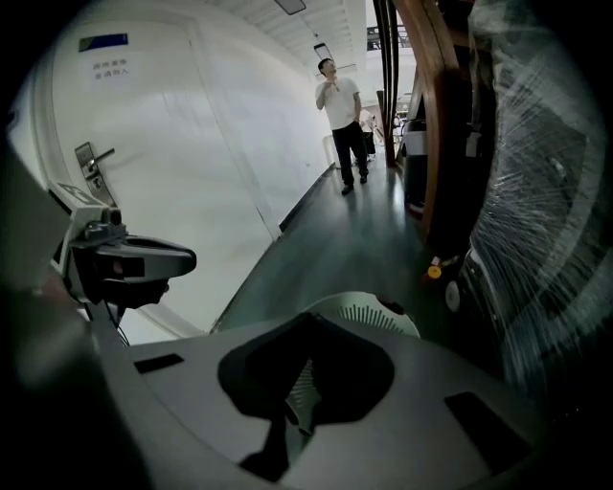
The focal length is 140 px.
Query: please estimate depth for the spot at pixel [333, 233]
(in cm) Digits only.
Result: 115.7
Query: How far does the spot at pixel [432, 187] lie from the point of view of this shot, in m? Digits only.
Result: 0.618
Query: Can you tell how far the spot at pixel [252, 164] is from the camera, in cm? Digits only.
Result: 103.8
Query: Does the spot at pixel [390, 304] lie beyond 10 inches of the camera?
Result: yes
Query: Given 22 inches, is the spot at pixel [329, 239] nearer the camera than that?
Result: no
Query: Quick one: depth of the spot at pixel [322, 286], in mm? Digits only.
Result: 796
